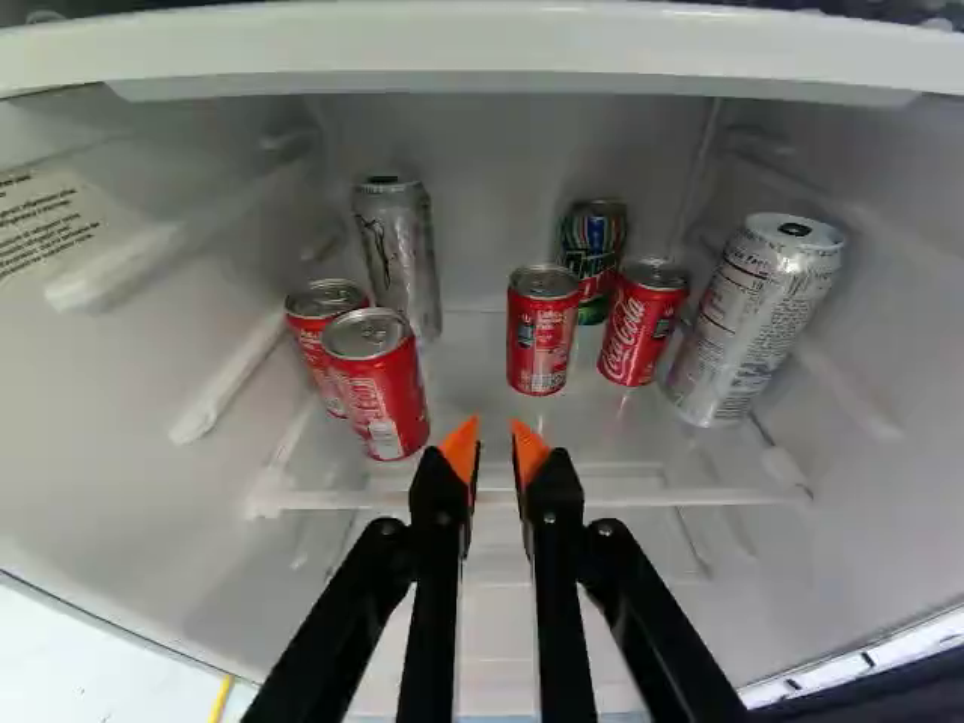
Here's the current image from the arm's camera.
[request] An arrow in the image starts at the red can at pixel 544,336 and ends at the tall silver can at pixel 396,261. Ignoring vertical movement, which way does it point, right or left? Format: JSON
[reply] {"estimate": "left"}
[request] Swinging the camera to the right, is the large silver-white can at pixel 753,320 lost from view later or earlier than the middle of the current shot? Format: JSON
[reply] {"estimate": "later"}
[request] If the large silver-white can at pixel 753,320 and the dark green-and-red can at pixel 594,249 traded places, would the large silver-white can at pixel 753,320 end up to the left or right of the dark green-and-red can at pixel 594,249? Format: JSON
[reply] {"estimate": "left"}
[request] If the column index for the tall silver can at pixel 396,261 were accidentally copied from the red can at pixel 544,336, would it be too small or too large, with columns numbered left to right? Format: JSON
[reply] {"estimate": "too large"}
